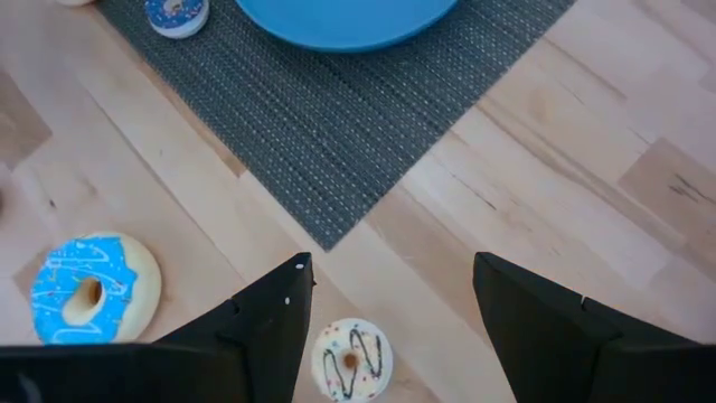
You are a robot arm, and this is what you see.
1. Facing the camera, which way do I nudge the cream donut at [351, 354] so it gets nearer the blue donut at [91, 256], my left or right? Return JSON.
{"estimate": "right"}
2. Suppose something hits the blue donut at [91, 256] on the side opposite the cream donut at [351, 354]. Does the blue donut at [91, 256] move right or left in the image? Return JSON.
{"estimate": "right"}
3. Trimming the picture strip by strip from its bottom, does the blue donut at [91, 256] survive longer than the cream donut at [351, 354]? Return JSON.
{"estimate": "yes"}
